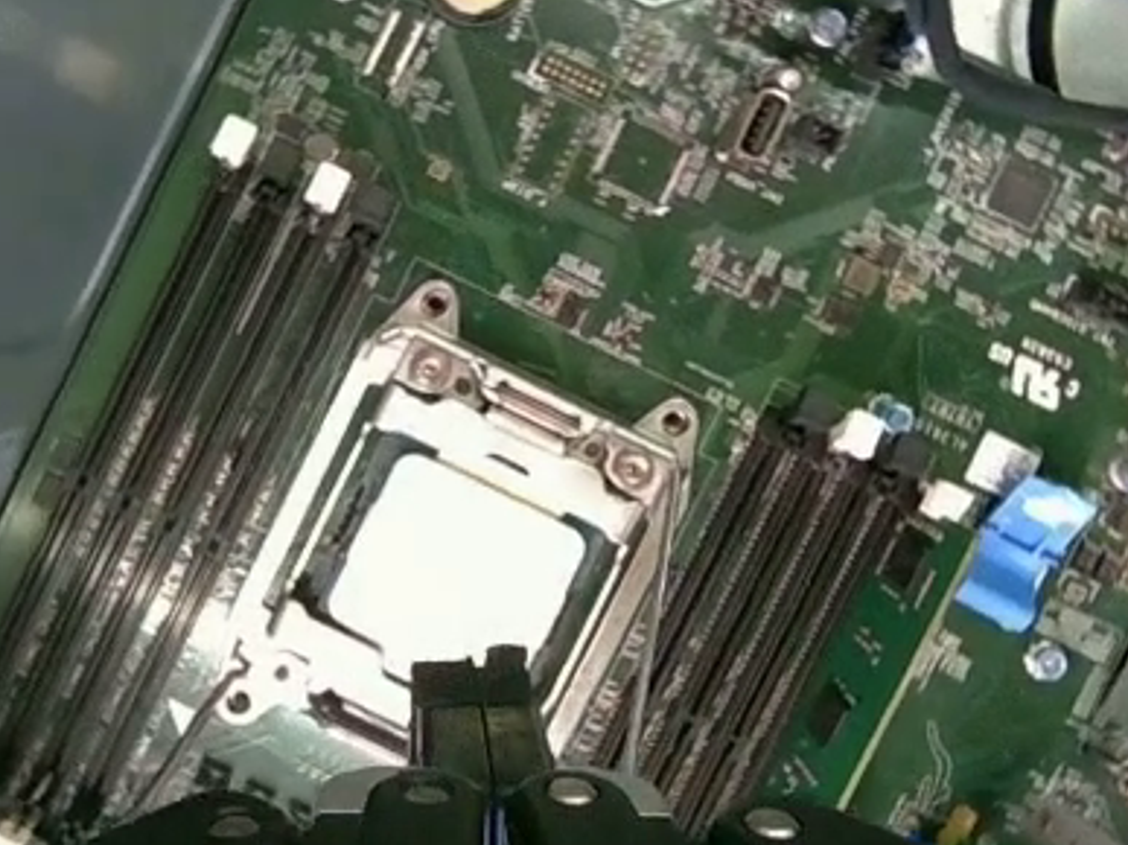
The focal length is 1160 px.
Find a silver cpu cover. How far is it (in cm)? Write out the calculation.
Position in the image: (467, 511)
Edge pixels: (372, 741), (544, 384)
Apparent span = √((544 - 372)² + (741 - 384)²) = 396 px
True span ≈ 8.2 cm
Depth = focal length × true span / apparent span = 1160 × 8.2 / 396 = 24.0 cm
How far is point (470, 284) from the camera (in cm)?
24.2
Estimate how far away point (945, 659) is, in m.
0.241
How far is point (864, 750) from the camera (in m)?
0.209
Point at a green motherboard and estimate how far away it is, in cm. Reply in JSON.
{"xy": [677, 170], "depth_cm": 24.1}
